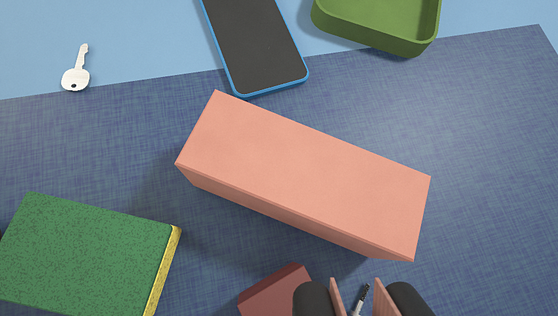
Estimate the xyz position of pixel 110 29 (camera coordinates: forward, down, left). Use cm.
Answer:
(24.8, -11.5, 15.1)

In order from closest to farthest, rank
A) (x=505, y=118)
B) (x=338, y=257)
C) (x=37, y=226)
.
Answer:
(x=37, y=226), (x=338, y=257), (x=505, y=118)

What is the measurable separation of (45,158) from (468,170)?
345 mm

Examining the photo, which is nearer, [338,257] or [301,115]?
[338,257]

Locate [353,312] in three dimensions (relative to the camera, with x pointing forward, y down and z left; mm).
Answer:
(192, 107, -52)

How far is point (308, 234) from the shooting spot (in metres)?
0.21

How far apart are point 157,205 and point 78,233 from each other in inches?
2.02

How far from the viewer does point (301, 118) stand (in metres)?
0.24

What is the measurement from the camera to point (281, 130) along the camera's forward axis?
0.553 ft

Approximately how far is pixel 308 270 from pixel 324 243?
0.077 feet

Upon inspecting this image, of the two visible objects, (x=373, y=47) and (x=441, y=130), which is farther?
(x=373, y=47)

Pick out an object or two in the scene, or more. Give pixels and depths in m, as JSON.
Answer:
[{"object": "bolt", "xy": [360, 301], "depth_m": 0.196}, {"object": "key", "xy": [77, 74], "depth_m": 0.228}, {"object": "sponge", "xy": [84, 259], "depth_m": 0.162}, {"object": "phone", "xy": [254, 46], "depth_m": 0.249}, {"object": "block", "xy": [306, 178], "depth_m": 0.161}]

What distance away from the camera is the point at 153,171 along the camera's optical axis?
214mm

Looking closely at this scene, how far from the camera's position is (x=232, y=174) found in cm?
15.7

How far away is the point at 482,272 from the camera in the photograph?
0.22m

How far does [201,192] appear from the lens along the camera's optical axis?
0.698 feet

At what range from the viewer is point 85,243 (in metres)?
0.17

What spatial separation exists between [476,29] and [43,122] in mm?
418
